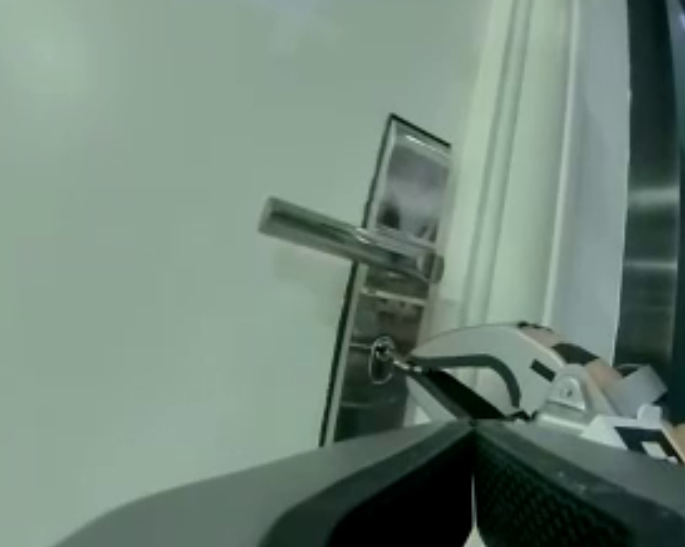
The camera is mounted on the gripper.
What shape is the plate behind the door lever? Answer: It is a long, narrow rectangle.
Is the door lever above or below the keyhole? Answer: Above
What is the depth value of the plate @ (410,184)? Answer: 32.4 cm.
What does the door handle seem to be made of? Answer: It seems to be made of shiny metal.
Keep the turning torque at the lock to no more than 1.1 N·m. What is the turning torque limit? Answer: 1.1 N·m
